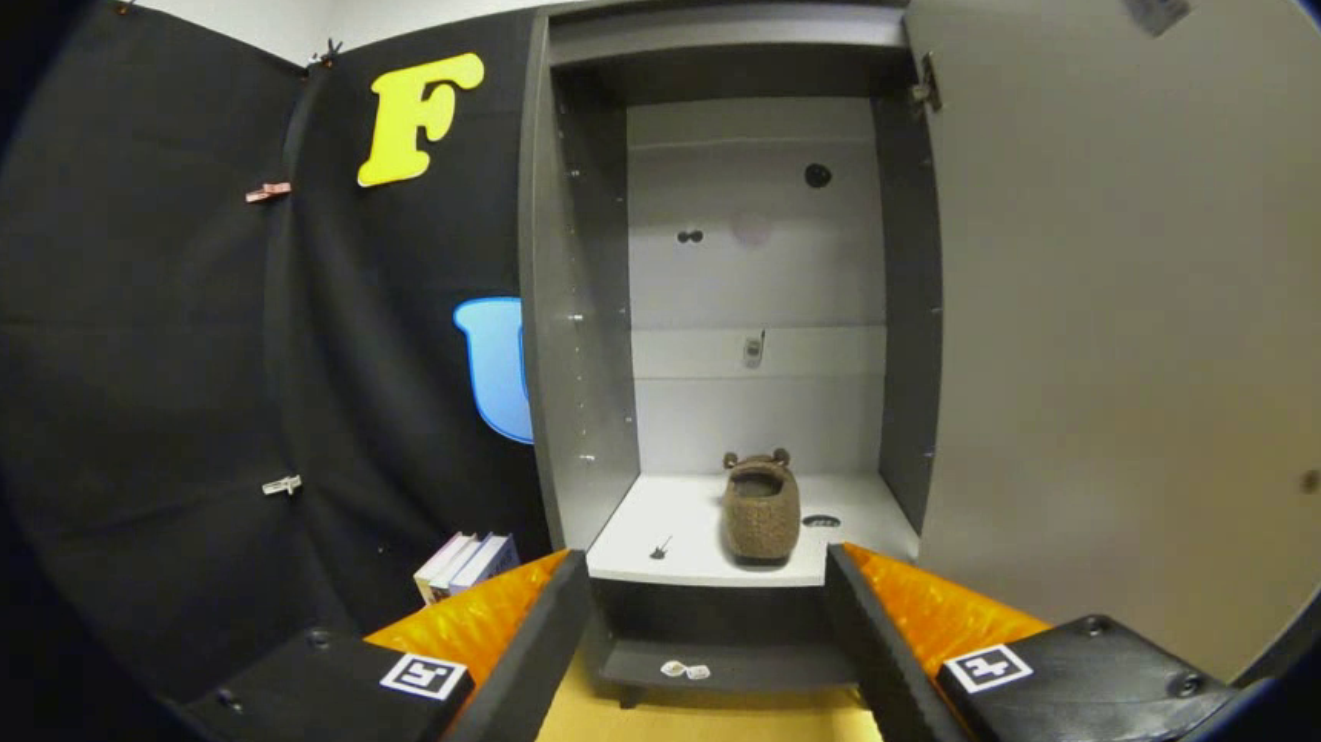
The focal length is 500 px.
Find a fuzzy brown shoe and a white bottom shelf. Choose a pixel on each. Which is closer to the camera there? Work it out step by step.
Fuzzy brown shoe: pixel (761, 509), depth ≈ 44.9 cm
White bottom shelf: pixel (698, 538), depth ≈ 49.6 cm
Compare the depths: 44.9 < 49.6
Answer: fuzzy brown shoe
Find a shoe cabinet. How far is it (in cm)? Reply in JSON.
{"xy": [728, 275], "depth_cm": 67.4}
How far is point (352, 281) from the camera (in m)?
0.77
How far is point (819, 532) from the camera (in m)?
0.51
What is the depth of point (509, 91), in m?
0.74
